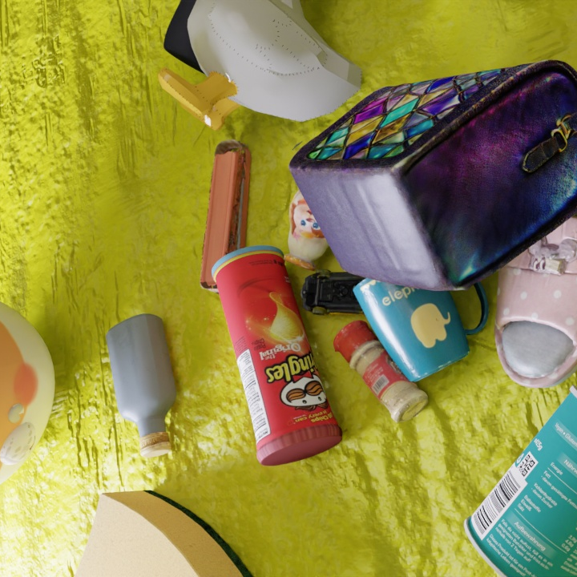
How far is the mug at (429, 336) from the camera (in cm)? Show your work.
Edges: (357, 301), (487, 301)
Physical size across the view ≈ 12.2 cm
Size in the image = 487 - 357 = 130 px
Focal length ≈ 740 px
Distance = focal length · physical size / size in the image = 740 · 12.2 / 130 = 69.4 cm
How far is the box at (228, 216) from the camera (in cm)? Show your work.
Edges: (234, 140), (216, 291)
Physical size across the view ≈ 17.8 cm
Size in the image = √((234 - 216)² + (291 - 140)²) = 152 px
Distance = focal length · physical size / size in the image = 740 · 17.8 / 152 = 86.7 cm
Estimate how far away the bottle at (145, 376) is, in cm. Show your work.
Edges: (132, 317), (158, 456)
Physical size across the view ≈ 16.6 cm
Size in the image = √((158 - 132)² + (456 - 317)²) = 141 px
Distance = focal length · physical size / size in the image = 740 · 16.6 / 141 = 87.1 cm
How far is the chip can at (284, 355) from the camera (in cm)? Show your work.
Edges: (235, 250), (304, 458)
Physical size across the view ≈ 22.7 cm
Size in the image = √((304 - 235)² + (458 - 250)²) = 219 px
Distance = focal length · physical size / size in the image = 740 · 22.7 / 219 = 76.7 cm
